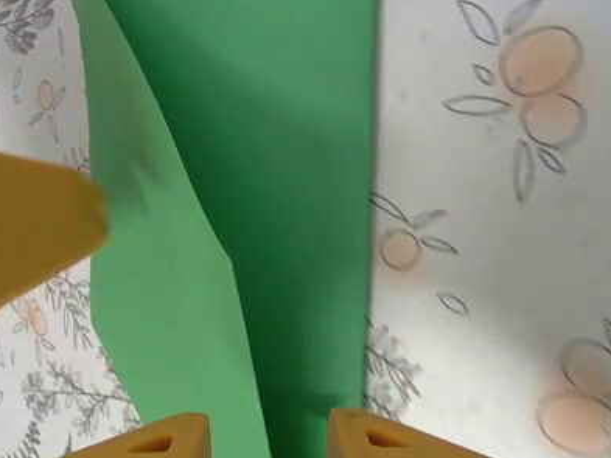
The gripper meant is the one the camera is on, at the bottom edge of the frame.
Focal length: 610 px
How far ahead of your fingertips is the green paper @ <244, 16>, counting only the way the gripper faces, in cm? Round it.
7
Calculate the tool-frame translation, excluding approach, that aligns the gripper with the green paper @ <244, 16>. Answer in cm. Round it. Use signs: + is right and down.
(-1, -5)
